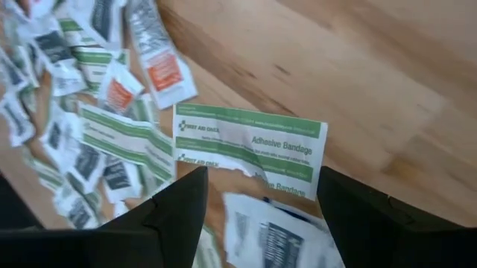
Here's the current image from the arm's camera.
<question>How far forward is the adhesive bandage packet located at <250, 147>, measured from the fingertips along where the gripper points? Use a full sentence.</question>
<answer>The gripper's remaining advance to be level with the adhesive bandage packet located at <250, 147> is 1.5 centimeters.</answer>
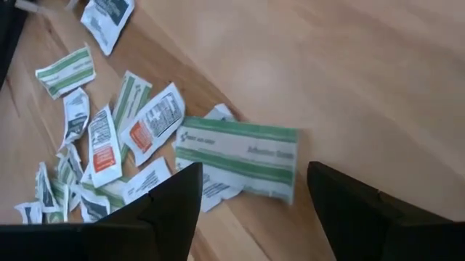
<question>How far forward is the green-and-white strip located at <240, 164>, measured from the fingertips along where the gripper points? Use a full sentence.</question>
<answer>The gripper's remaining advance to be level with the green-and-white strip located at <240, 164> is 1.7 centimeters.</answer>
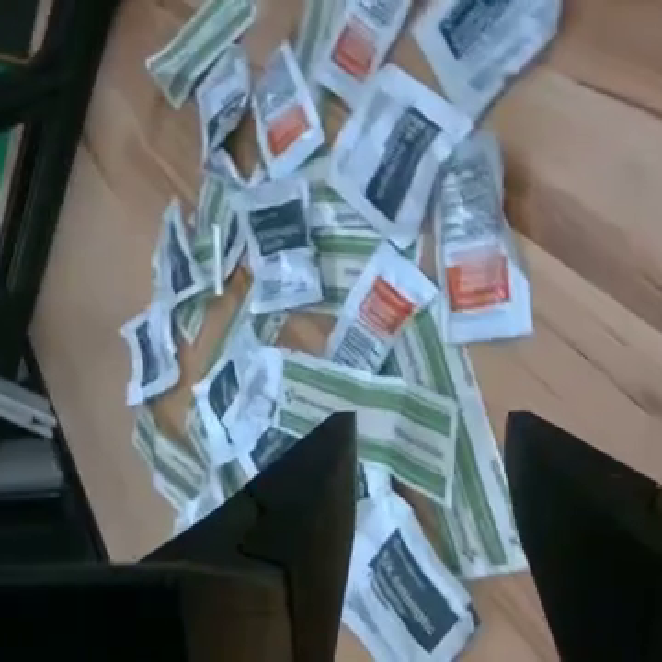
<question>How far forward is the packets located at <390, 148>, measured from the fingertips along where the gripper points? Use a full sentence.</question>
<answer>The gripper's remaining advance to be level with the packets located at <390, 148> is 12.7 centimeters.</answer>
